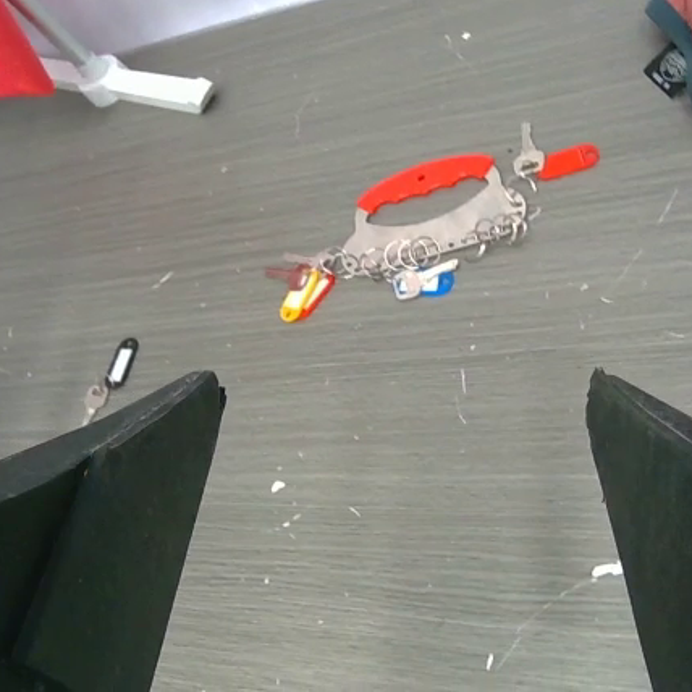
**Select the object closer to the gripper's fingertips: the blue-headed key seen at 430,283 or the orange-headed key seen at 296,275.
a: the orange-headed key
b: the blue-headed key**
b

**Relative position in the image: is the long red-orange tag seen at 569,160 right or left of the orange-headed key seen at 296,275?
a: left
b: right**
b

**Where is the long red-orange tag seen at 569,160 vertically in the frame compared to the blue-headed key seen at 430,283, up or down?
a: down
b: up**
b

